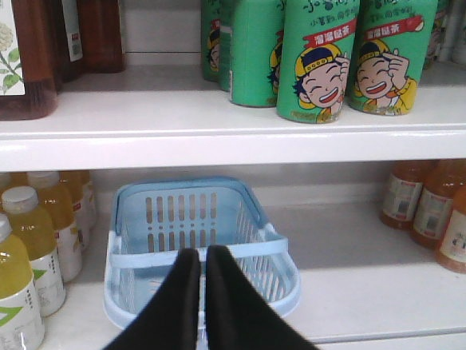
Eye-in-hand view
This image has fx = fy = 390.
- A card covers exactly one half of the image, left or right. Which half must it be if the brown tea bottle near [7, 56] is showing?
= right
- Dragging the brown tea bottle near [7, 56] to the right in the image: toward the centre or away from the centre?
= toward the centre
